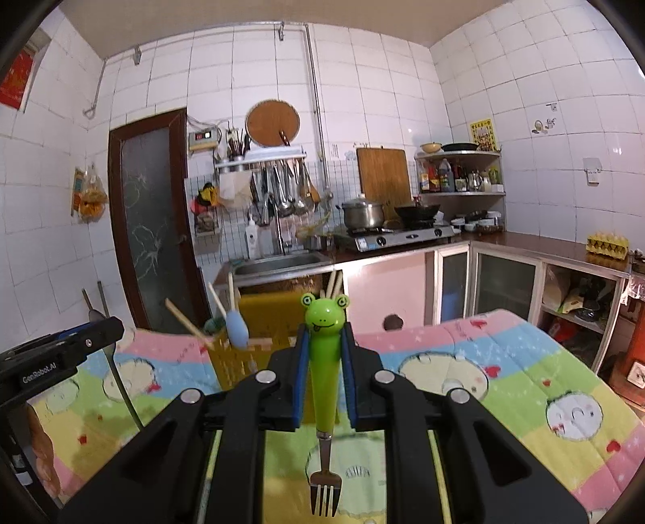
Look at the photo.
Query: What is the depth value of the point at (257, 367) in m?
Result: ~0.27 m
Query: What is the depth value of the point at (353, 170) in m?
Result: ~1.71 m
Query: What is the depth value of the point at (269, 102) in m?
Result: ~1.42 m
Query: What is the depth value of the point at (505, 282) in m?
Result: ~1.19 m
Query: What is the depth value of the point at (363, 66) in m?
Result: ~1.57 m
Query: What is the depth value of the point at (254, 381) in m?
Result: ~0.07 m
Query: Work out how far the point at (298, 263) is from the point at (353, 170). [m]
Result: ~0.86 m
